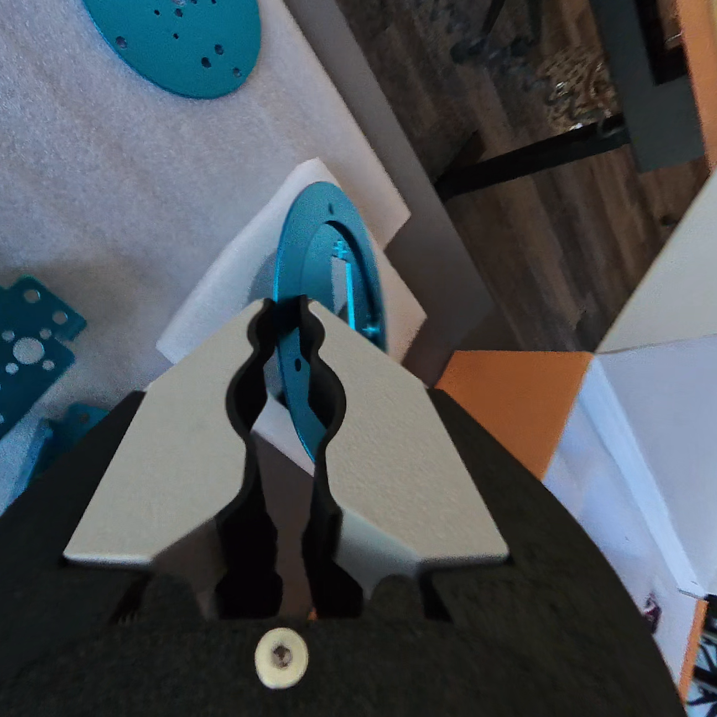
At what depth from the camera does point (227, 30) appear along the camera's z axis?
0.189m

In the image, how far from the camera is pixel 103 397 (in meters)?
0.162

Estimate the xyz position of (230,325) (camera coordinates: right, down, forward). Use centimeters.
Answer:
(-3.5, -0.9, 11.3)

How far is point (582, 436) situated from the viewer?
29.9cm

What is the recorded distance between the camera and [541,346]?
6.677 feet

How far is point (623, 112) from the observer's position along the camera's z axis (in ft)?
2.703

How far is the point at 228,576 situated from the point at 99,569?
0.168 meters

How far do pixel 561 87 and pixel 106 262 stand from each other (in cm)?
155.0

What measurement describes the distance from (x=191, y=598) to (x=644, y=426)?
322mm

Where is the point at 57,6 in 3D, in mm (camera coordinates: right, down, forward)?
(-110, -128, 144)

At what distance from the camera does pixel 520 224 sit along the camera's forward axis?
73.79 inches

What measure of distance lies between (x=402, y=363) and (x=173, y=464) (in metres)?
0.224

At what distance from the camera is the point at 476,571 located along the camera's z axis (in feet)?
0.218

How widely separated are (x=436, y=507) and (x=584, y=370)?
214mm

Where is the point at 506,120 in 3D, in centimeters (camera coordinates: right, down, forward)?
(52.8, -89.6, 176.7)

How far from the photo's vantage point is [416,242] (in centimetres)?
29.2

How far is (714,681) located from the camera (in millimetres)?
2060
